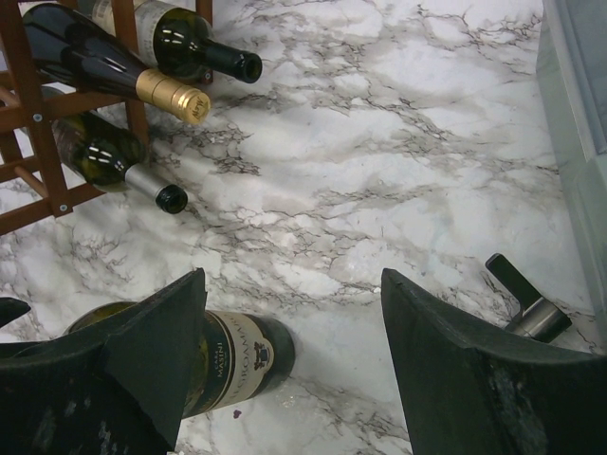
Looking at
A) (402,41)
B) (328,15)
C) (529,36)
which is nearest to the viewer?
(529,36)

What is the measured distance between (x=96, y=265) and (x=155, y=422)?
18.11 inches

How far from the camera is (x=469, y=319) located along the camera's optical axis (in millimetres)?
91

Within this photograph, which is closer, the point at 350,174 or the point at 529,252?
the point at 529,252

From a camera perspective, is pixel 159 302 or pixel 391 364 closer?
pixel 159 302

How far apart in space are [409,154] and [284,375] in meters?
0.250

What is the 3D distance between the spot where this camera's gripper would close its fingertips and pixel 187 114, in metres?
0.209

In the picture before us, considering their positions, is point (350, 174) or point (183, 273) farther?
point (183, 273)

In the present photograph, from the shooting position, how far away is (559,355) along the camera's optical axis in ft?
0.213

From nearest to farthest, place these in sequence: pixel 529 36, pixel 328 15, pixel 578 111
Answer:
pixel 578 111, pixel 529 36, pixel 328 15

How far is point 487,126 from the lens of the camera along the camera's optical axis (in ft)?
1.167

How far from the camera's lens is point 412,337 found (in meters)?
0.103

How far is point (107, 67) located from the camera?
1.093 feet

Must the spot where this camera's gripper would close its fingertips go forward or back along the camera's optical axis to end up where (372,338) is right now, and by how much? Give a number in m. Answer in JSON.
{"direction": "forward", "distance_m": 0.194}

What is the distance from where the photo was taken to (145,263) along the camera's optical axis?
0.463 meters

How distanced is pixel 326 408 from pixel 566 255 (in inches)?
9.69

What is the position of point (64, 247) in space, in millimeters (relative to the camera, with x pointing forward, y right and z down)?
(523, -343, 25)

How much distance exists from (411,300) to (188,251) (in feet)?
1.242

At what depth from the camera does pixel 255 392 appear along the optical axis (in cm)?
30.1

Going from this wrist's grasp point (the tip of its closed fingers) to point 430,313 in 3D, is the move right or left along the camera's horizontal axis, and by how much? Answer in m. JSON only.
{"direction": "right", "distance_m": 0.037}

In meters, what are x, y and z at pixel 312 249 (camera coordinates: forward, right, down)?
(0.387, 0.006, 0.020)

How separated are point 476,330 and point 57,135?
0.465 metres

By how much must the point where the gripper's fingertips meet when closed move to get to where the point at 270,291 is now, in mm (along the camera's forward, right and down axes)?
(243, -32, 45)

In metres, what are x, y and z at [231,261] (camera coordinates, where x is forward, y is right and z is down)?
(0.419, -0.084, 0.035)

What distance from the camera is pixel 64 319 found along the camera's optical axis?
488mm

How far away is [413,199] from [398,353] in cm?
26.2

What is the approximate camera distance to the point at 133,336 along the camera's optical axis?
8.9 cm
